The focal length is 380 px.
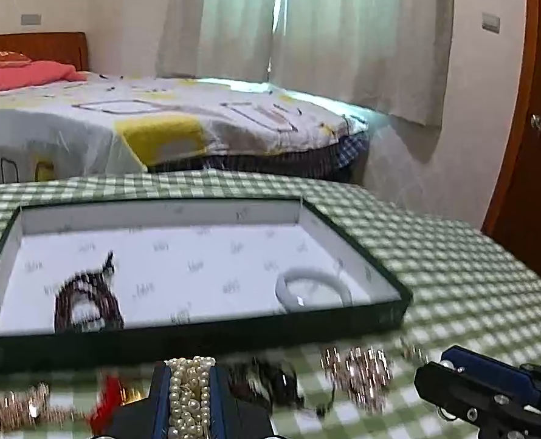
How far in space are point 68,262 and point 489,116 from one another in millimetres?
1789

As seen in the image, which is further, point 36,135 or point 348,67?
point 348,67

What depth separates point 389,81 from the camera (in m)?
1.620

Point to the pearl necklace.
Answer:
(189, 425)

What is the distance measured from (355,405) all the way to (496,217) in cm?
170.9

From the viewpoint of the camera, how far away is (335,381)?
0.233 metres

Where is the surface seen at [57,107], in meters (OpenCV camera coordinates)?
(-0.460, -0.273, 0.723)

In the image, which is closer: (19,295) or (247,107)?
(19,295)

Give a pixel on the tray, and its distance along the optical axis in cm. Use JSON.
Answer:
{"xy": [191, 343], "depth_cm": 21.8}

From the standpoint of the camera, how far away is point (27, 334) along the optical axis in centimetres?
16.8

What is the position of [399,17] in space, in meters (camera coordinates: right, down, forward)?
(0.632, -0.941, 1.482)

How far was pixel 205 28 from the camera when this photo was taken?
6.319 feet

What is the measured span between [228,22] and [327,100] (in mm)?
688

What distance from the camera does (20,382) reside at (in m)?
0.172

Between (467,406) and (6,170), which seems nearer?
(467,406)

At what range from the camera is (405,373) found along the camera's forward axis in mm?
255

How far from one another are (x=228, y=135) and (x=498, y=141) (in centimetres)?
135.6

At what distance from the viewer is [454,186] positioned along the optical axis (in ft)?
5.435

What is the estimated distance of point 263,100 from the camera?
4.872 feet
